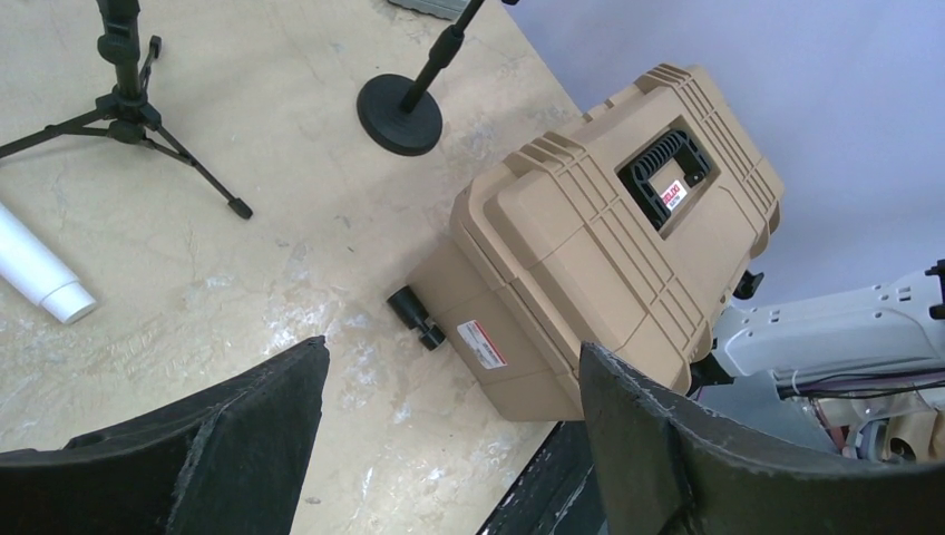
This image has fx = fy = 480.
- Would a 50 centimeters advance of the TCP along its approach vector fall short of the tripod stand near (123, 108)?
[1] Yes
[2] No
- [2]
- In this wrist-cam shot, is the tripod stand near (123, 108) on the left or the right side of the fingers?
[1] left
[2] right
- [1]
